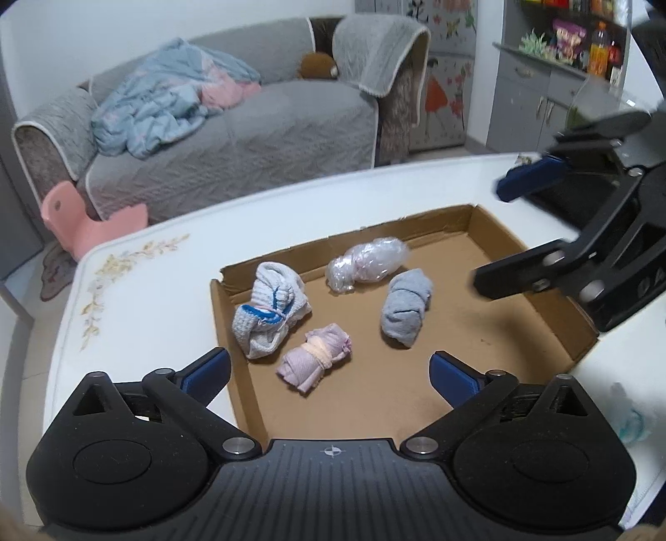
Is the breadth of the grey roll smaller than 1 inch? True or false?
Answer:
false
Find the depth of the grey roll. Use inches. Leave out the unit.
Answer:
10.7
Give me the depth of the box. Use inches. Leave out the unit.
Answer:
10.9
